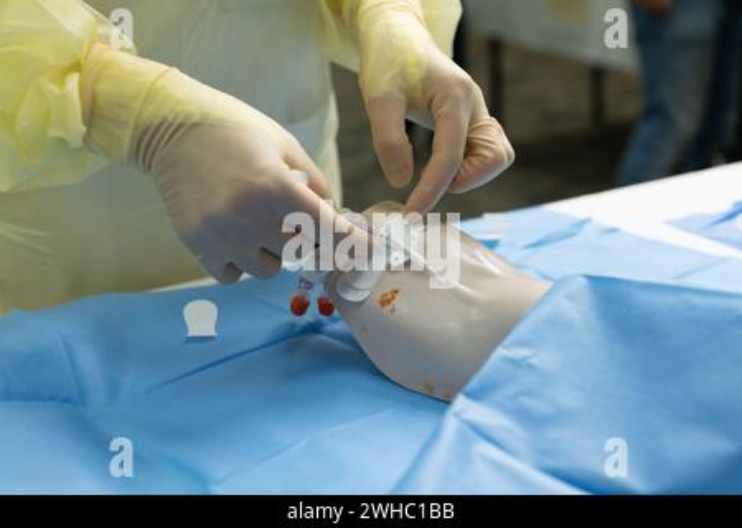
The estimated depth of the white latex glove at (205,162) from the camera is 1.18 m.
The estimated depth of the spot at (558,405) from the camera is 1.13 m.
The estimated depth of the spot at (411,4) from the camera is 1.40 m.
The estimated depth of the spot at (319,40) from the camera is 1.49 m.
The estimated depth of the spot at (0,291) from the camera is 1.44 m.
